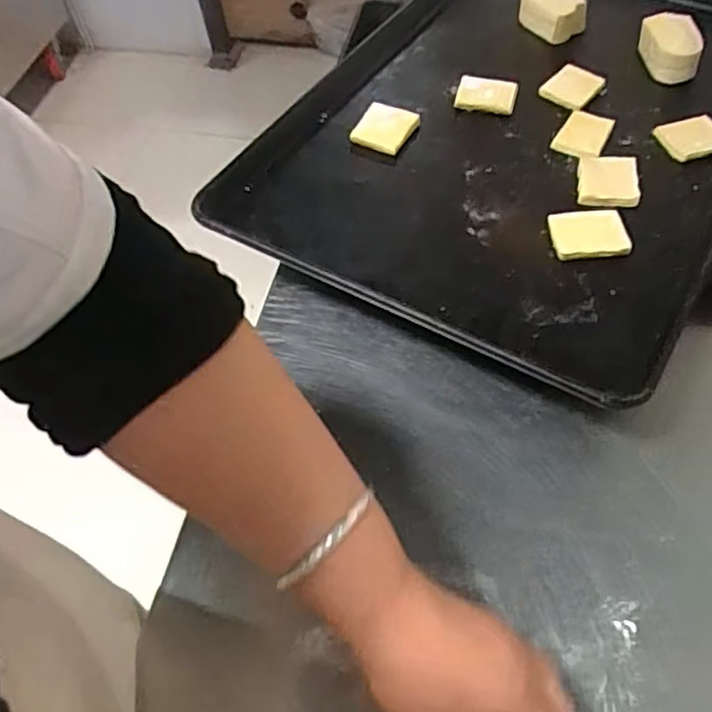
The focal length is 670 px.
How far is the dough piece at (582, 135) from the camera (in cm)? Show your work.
Edges: (560, 128), (606, 144)
True size ≈ 4.7 cm
Size in the image = √((606 - 560)² + (144 - 128)²) = 49 px
Distance from the camera = focal length · true size / size in the image = 670 · 4.7 / 49 = 64.3 cm
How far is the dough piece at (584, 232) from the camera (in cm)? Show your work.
Edges: (549, 238), (627, 232)
True size ≈ 6.5 cm
Size in the image = √((627 - 549)² + (238 - 232)²) = 78 px
Distance from the camera = focal length · true size / size in the image = 670 · 6.5 / 78 = 55.8 cm
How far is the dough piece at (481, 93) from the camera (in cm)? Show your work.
Edges: (455, 92), (516, 100)
True size ≈ 6.2 cm
Size in the image = √((516 - 455)² + (100 - 92)²) = 62 px
Distance from the camera = focal length · true size / size in the image = 670 · 6.2 / 62 = 67.0 cm
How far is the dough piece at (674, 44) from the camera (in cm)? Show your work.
Edges: (670, 12), (670, 86)
True size ≈ 7.7 cm
Size in the image = 86 - 12 = 74 px
Distance from the camera = focal length · true size / size in the image = 670 · 7.7 / 74 = 69.7 cm
